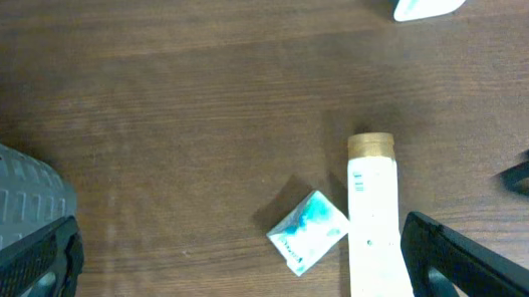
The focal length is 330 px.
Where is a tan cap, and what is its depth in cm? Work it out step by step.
Location: (368, 144)
Endpoints: (348, 146), (392, 145)
Size in pixels = sqrt((392 - 348)^2 + (146 - 145)^2) = 44 px
Physical size: about 4.6 cm
Depth = focal length * physical size / size in pixels = 330 * 4.6 / 44 = 34.5 cm
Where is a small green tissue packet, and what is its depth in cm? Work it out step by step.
Location: (313, 227)
Endpoints: (283, 256), (335, 207)
Size in pixels = sqrt((335 - 283)^2 + (256 - 207)^2) = 71 px
Physical size: about 7.4 cm
Depth = focal length * physical size / size in pixels = 330 * 7.4 / 71 = 34.4 cm
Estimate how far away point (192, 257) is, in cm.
36.5
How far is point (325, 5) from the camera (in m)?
0.447
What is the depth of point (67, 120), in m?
0.424
